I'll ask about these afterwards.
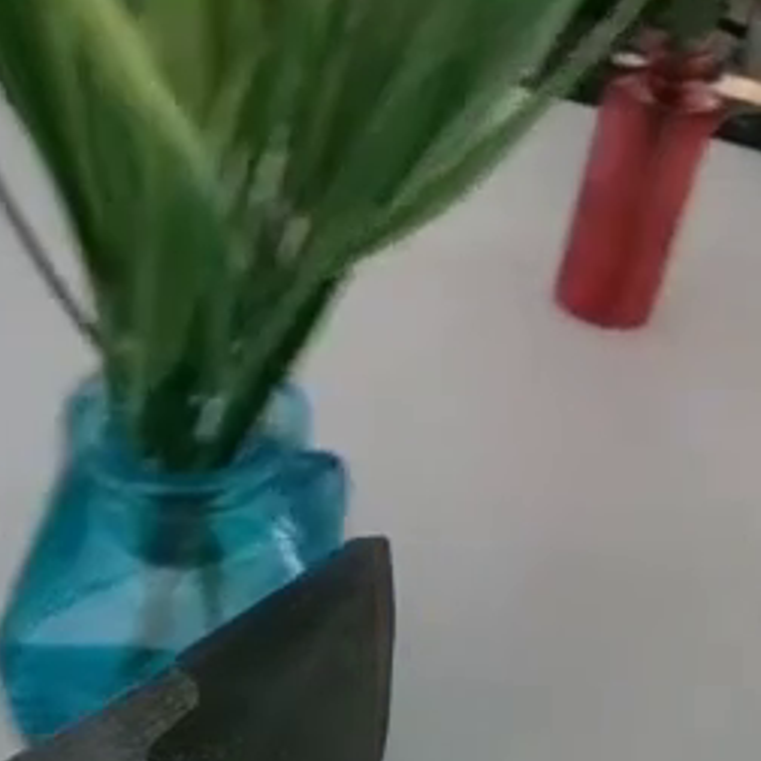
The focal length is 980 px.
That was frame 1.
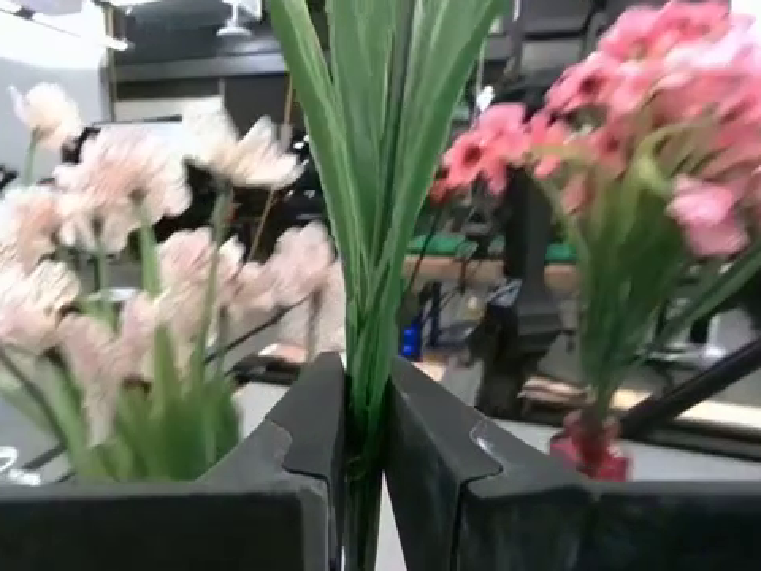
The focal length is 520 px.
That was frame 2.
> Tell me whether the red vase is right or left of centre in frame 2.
right
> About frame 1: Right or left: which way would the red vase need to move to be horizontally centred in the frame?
left
